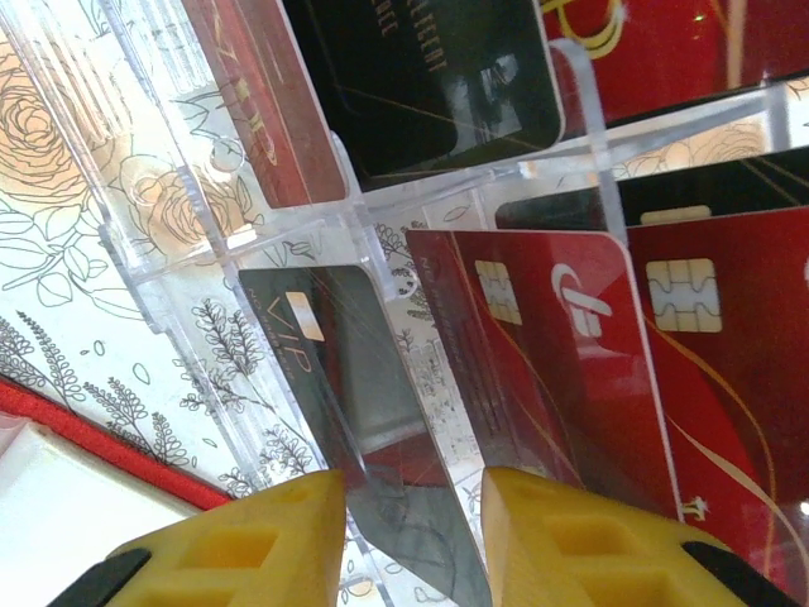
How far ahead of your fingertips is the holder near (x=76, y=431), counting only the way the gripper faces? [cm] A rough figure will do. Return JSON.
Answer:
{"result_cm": 4}
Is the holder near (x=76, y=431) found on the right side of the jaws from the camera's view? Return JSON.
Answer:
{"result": false}
